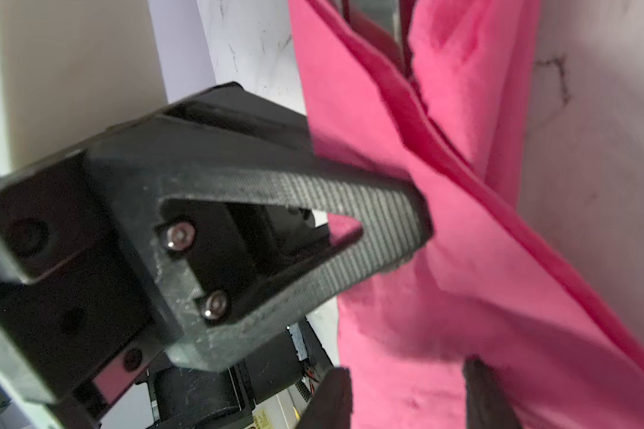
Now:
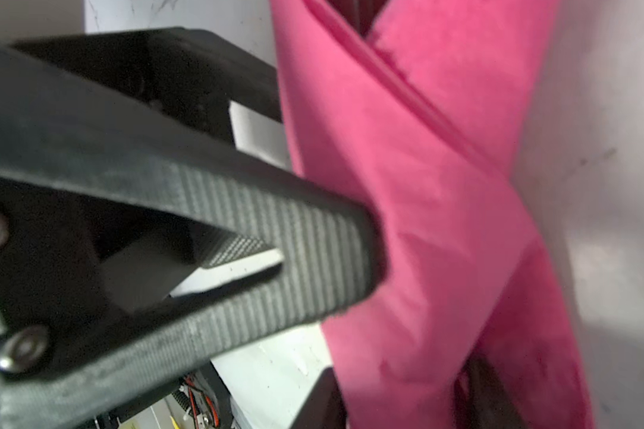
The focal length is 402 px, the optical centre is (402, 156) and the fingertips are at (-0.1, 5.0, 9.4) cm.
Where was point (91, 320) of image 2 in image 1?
[249, 284]
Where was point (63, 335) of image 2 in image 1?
[234, 295]
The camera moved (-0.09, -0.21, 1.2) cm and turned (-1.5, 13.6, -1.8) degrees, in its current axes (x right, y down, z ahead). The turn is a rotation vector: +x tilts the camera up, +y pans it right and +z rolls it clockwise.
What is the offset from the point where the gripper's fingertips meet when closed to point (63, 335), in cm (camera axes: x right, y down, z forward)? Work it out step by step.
Same point in image 1: (234, 295)
Lens distortion: small
Corrected for the turn = (234, 295) rotated by (1.5, -13.6, 1.8) degrees = (104, 295)
Shift in x = 104 - 63 = 41 px
Pixels from centre = 104 - 402 = -298 px
Depth = (focal length * move right - pixels from centre * move ahead) / shift = (402 * (-0.09) - (-298) * 1.2) / 41 = (-36.18 - (-357.6)) / 41 = 321.42 / 41 = 7.8 cm
Right of the camera: about -6.6 cm
Down from the camera: about 3.3 cm
Offset = (right, down, depth) - fingertips = (-6.6, 3.3, 7.8) - (-0.1, 5.0, 9.4) = (-6.5, -1.7, -1.6) cm
Would closing now pinch that exact spot? no
